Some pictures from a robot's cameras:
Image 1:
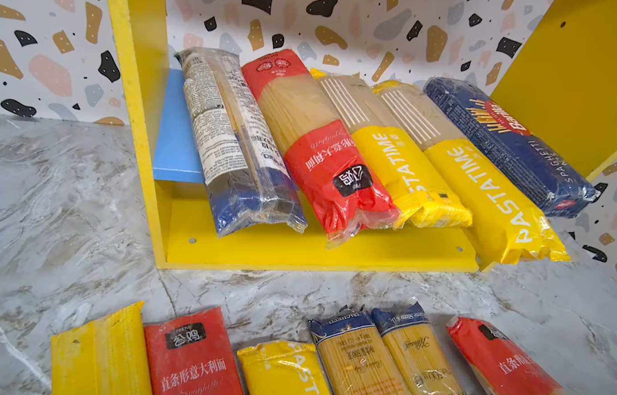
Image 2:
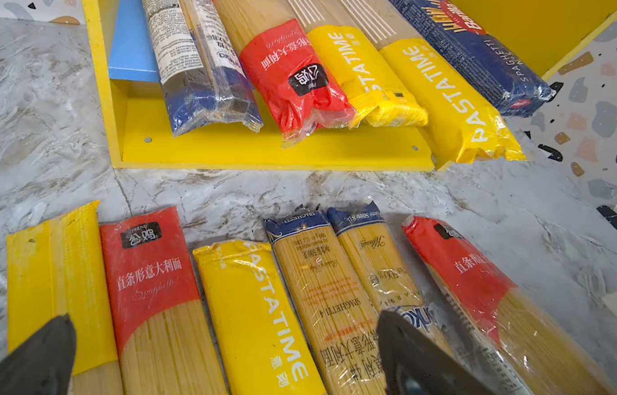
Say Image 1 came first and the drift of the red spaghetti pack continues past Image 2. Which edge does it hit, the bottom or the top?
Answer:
the top
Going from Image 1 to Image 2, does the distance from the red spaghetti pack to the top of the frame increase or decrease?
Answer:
decrease
